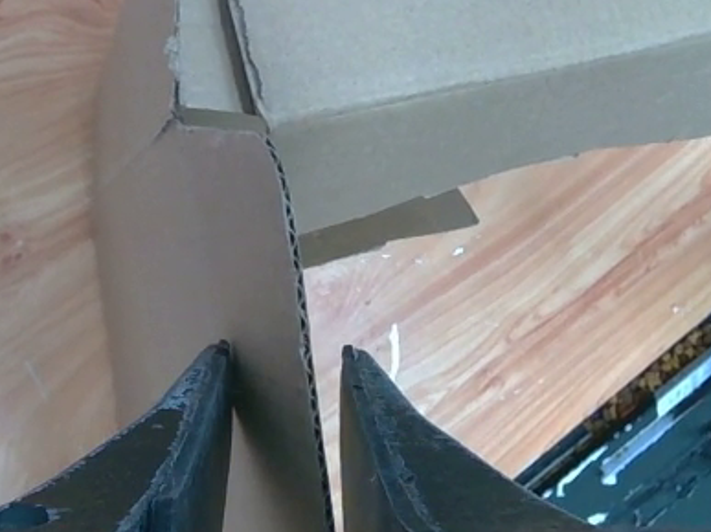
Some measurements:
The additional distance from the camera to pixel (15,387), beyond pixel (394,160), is 0.191 metres.
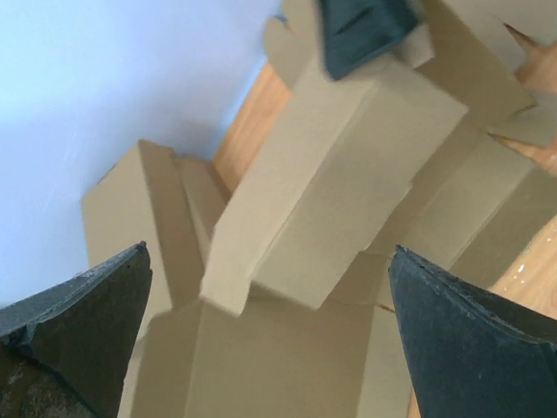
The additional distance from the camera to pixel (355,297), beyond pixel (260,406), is 0.125 metres.
